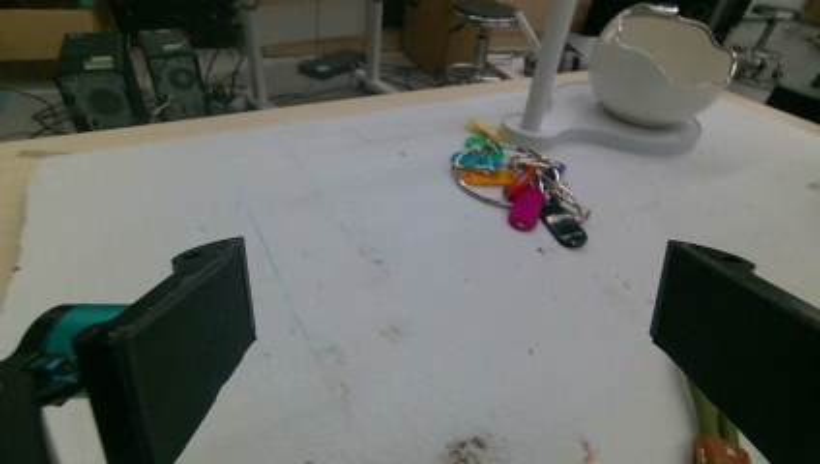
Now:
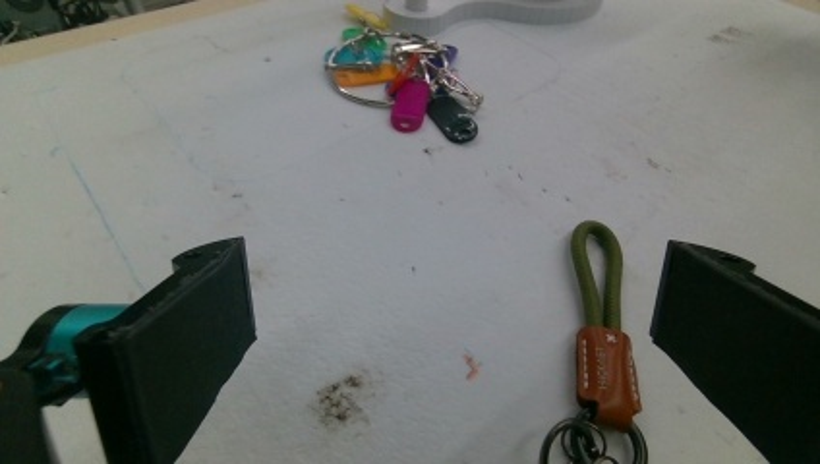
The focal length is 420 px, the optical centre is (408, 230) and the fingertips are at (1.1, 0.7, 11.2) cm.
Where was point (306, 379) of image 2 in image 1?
[437, 432]
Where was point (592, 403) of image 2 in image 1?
out of view
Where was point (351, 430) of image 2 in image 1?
out of view
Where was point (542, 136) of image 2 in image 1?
[646, 252]
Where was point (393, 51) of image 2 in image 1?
[512, 161]
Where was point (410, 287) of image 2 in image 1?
[529, 367]
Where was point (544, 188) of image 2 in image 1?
[649, 299]
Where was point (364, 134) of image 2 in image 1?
[485, 227]
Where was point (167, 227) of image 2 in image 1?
[321, 278]
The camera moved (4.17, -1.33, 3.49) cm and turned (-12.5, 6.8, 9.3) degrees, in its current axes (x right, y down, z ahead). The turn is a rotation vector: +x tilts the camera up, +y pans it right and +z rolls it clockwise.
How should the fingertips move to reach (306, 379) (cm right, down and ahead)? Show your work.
Same point in image 1: (437, 432)
Lens distortion: small
With the camera's turn undone = (437, 432) rotated by (12.5, -6.8, -9.3) degrees = (410, 325)
Disparity in x = 410 - 306 = 104 px
Pixels from centre = 410 - 408 = 2 px
Depth = (focal length × move right - pixels from centre × move ahead) / disparity = (420 × 4.17 - 2 × 3.49) / 104 = (1751.4 - 6.98) / 104 = 1744.42 / 104 = 16.8 cm
Right of the camera = (x - centre x) × depth / focal length = (306 - 408) × 16.8 / 420 = -4.1 cm
Down from the camera = (y - centre y) × depth / focal length = (379 - 230) × 16.8 / 420 = 6.0 cm
Offset = (right, down, depth) - fingertips = (-4.1, 6.0, 16.8) - (1.1, 0.7, 11.2) = (-5.2, 5.3, 5.6) cm
If I closed now, would that point be between the fingertips? no
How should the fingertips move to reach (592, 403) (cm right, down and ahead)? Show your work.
Same point in image 1: out of view, so can't triangulate
Depth ≈ 15.7 cm
Right of the camera = (x - centre x) × depth / focal length = (592 - 408) × 15.7 / 420 = 6.9 cm
Down from the camera = (y - centre y) × depth / focal length = (403 - 230) × 15.7 / 420 = 6.5 cm
Offset = (right, down, depth) - fingertips = (6.9, 6.5, 15.7) - (1.1, 0.7, 11.2) = (5.8, 5.8, 4.5) cm
If I closed now, would that point be between the fingertips? no
